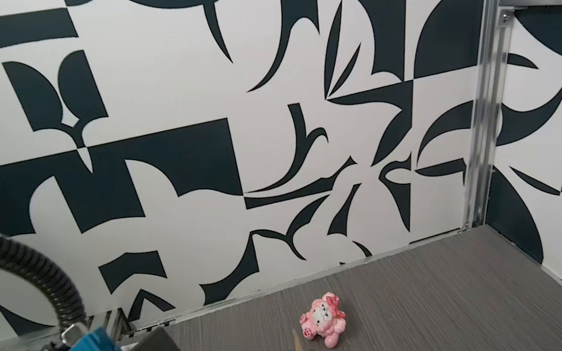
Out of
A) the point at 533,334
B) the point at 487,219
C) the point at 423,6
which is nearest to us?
the point at 533,334

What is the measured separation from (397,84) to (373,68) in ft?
0.186

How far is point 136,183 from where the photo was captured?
55.8cm

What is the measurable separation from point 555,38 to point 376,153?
0.313m

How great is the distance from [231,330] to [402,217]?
394 mm

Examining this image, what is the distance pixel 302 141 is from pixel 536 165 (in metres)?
0.402

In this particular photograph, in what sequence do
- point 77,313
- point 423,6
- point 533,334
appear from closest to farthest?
point 77,313 < point 533,334 < point 423,6

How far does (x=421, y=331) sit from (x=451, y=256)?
17.2 centimetres

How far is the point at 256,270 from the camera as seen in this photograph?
0.675m

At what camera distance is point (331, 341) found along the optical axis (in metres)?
0.484

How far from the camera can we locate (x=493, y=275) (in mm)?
545

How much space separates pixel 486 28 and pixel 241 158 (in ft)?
1.536

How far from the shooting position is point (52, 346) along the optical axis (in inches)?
5.56

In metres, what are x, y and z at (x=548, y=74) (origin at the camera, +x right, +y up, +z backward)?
(0.416, 0.146, -0.495)

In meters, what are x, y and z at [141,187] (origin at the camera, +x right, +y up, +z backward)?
(-0.221, -0.017, -0.562)

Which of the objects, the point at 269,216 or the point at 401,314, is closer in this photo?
the point at 401,314

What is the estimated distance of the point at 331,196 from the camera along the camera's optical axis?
642 mm

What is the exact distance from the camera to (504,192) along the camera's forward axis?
625 mm

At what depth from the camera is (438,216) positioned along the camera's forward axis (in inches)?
28.15

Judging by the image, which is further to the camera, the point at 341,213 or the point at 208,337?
the point at 341,213

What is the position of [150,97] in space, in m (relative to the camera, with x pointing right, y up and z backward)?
(-0.188, 0.106, -0.510)

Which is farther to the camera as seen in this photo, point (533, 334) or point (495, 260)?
point (495, 260)

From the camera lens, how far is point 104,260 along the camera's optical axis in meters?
0.601
